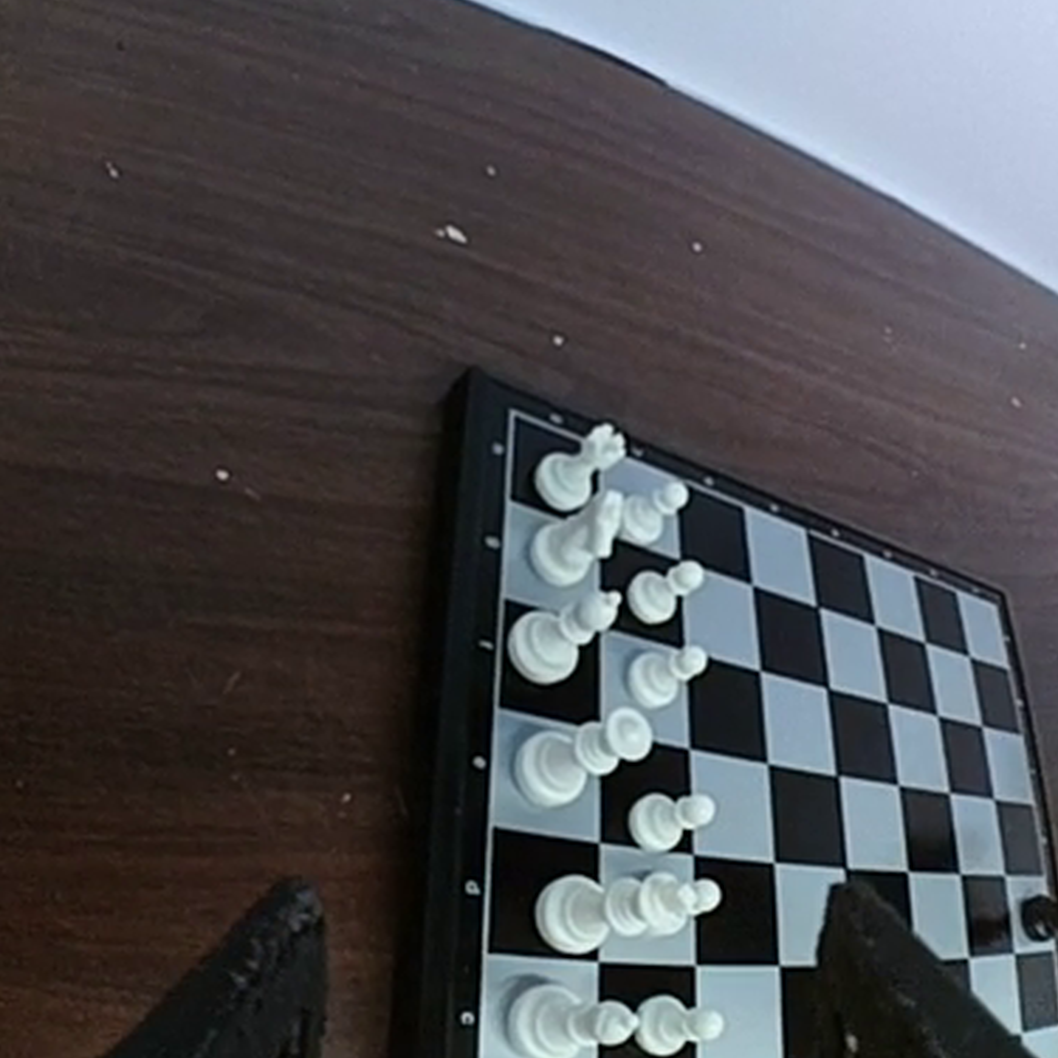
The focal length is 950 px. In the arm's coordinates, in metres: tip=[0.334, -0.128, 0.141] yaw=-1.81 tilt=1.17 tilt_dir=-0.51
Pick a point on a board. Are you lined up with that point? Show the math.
Board: pixel (878, 667)
Spot straight below the gripper: (255, 984)
Gap right in the image ≈ 0.205 m
Gap up in the image ≈ 0.125 m
Image right, in the arm's axes = (cos(yaw), sin(yaw)) = (cos(-1.81), sin(-1.81)) = (-0.237, -0.972)
Image up, in the arm's axes = (-sin(yaw), cos(yaw)) = (0.972, -0.237)
Move = gap right × image right + gap up × image up = 0.205 × (-0.237, -0.972) + 0.125 × (0.972, -0.237) = (0.073, -0.229) m
Target = tip + move = (0.334, -0.128) + (0.073, -0.229) = (0.407, -0.357) m
Length of the move = √(0.073² + (-0.229)²) = 0.240 m
Lined up (within 0.02 m)? 0.240 ≥ 0.02, so no
